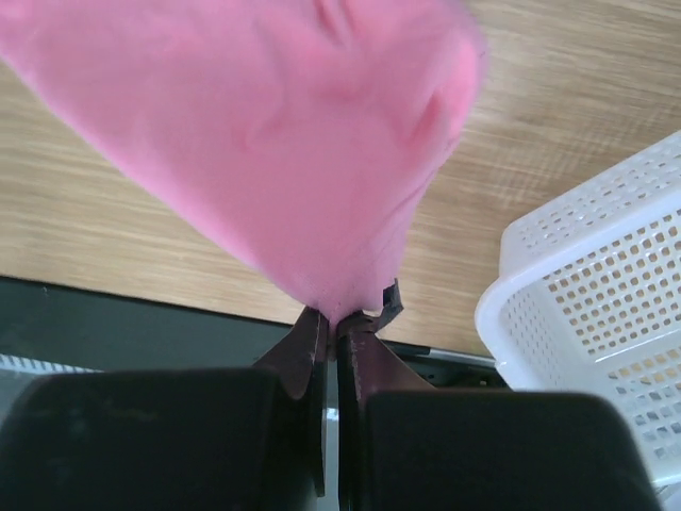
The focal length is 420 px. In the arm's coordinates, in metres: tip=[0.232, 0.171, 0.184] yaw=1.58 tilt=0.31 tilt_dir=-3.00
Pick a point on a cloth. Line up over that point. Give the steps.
Cloth: pixel (334, 79)
Spot straight below the gripper: (349, 148)
Gap right in the picture ≈ -0.011 m
Gap up in the picture ≈ 0.047 m
Picture right, in the arm's axes = (cos(yaw), sin(yaw)) = (cos(1.58), sin(1.58)) = (-0.009, 1.000)
Picture up, in the arm's axes = (-sin(yaw), cos(yaw)) = (-1.000, -0.009)
Move = gap right × picture right + gap up × picture up = -0.011 × (-0.009, 1.000) + 0.047 × (-1.000, -0.009) = (-0.047, -0.011) m
Target = tip + move = (0.232, 0.171) + (-0.047, -0.011) = (0.185, 0.160) m
Length of the move = √((-0.047)² + (-0.011)²) = 0.048 m
Lined up already (within 0.02 m)? 0.048 ≥ 0.02, so no
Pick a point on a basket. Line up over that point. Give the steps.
Basket: pixel (580, 313)
Spot straight below the gripper: (349, 148)
Gap right in the picture ≈ 0.207 m
Gap up in the picture ≈ -0.143 m
Picture right, in the arm's axes = (cos(yaw), sin(yaw)) = (cos(1.58), sin(1.58)) = (-0.009, 1.000)
Picture up, in the arm's axes = (-sin(yaw), cos(yaw)) = (-1.000, -0.009)
Move = gap right × picture right + gap up × picture up = 0.207 × (-0.009, 1.000) + (-0.143) × (-1.000, -0.009) = (0.141, 0.208) m
Target = tip + move = (0.232, 0.171) + (0.141, 0.208) = (0.373, 0.379) m
Length of the move = √(0.141² + 0.208²) = 0.251 m
Lined up already (within 0.02 m)? 0.251 ≥ 0.02, so no
